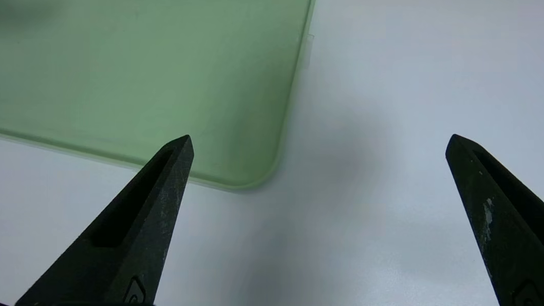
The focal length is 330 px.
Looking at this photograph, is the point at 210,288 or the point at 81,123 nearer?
the point at 210,288

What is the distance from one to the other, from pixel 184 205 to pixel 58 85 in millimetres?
174

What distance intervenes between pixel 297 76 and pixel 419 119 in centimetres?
10.4

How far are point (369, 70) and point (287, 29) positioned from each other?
0.078 m

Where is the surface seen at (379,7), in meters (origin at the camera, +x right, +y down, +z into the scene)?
(0.089, -0.120, 0.274)

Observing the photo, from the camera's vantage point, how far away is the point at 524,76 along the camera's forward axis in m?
0.241

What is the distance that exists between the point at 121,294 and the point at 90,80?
30.1 centimetres

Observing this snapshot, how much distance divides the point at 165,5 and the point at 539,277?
1.098 feet

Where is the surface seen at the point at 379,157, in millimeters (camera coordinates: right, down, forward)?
(83, 4, 253)

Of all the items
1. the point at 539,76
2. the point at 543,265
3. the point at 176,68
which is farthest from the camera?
the point at 176,68

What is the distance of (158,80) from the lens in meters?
0.303

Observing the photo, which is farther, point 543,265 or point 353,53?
point 353,53

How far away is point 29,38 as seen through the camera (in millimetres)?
341

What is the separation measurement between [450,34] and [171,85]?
0.774 feet

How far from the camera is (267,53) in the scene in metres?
0.285

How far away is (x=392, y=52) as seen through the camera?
26.5cm

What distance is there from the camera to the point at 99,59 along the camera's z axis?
320mm

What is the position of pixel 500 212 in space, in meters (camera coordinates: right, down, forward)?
(0.058, 0.015, 0.081)

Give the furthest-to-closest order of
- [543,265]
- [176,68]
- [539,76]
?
1. [176,68]
2. [539,76]
3. [543,265]

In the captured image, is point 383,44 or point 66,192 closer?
point 383,44

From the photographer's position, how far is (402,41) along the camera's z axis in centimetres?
26.5

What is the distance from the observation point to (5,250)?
309mm

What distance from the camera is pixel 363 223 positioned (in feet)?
0.810
